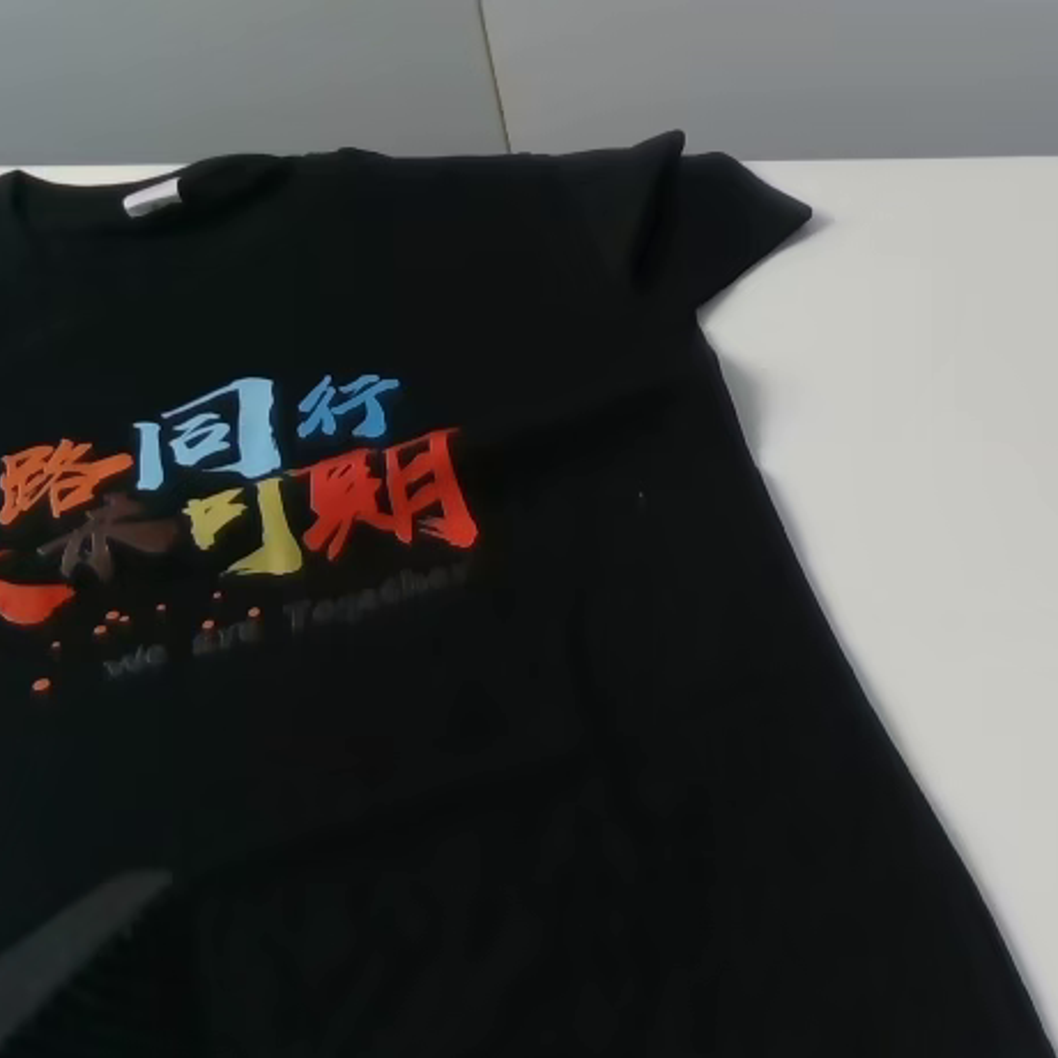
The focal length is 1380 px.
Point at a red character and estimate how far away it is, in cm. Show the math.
Pixel: (419, 465)
Endpoints: (312, 502), (458, 488)
Size in the image = √((458 - 312)² + (502 - 488)²) = 147 px
Actual size ≈ 5.5 cm
Distance = focal length × actual size / size in the image = 1380 × 5.5 / 147 = 51.6 cm
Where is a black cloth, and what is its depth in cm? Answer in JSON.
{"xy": [389, 615], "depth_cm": 48.3}
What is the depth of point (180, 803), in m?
0.435
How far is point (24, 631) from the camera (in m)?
0.489
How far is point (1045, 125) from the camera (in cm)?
71.4
